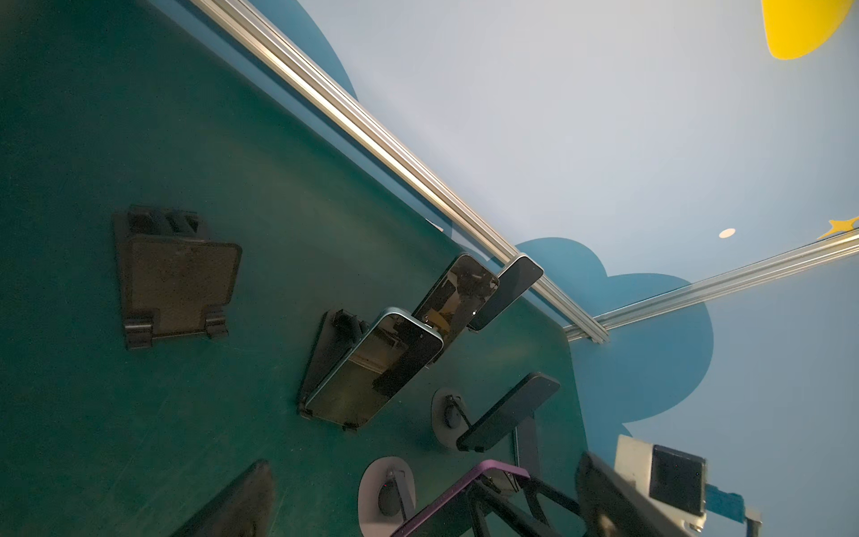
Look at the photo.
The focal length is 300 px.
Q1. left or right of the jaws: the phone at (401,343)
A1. left

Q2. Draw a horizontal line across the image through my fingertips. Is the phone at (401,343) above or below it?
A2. above

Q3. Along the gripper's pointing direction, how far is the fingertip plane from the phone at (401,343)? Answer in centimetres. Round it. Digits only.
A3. 17

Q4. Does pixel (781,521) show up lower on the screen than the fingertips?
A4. yes

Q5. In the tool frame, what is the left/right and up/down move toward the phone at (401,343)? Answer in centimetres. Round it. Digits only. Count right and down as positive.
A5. -2, 7

